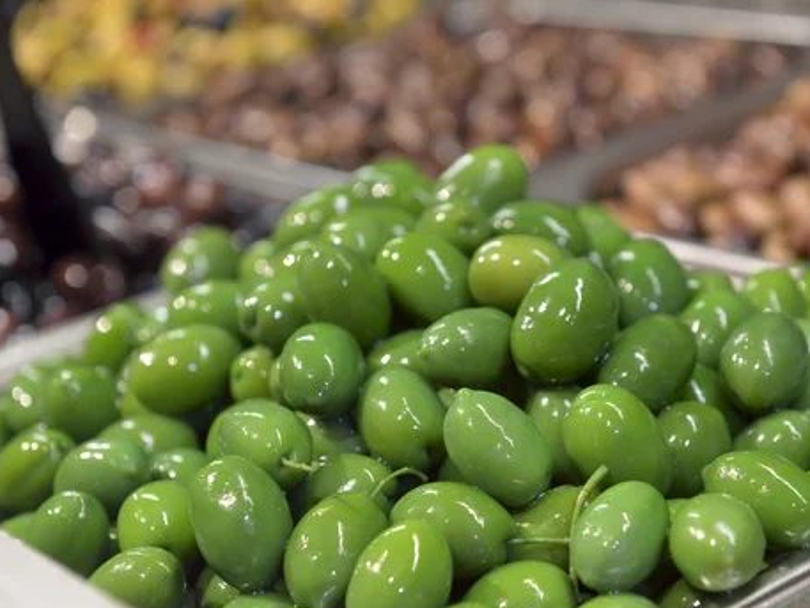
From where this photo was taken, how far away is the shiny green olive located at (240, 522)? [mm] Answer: Roughly 396 mm.
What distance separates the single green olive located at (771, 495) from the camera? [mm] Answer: Roughly 401 mm.
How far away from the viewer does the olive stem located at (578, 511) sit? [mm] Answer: Roughly 408 mm.
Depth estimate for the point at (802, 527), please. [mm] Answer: Roughly 402 mm.
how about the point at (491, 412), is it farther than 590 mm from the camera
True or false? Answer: False.
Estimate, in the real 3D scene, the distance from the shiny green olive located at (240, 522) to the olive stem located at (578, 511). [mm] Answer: Roughly 73 mm.
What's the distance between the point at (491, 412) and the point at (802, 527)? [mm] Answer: Roughly 72 mm.
